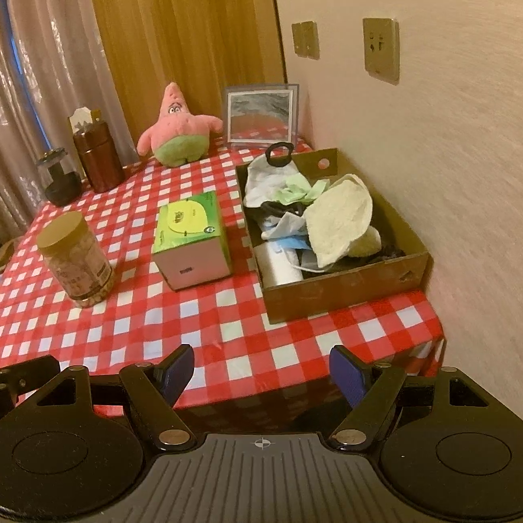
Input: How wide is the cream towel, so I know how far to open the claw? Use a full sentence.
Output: From the image, the width of the cream towel is estimated at 0.090m.
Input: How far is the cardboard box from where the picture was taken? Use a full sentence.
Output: The distance between the camera and the cardboard box comes out to 0.345m.
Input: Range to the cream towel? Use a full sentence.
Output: From where the picture was taken, the cream towel is about 0.362m away.
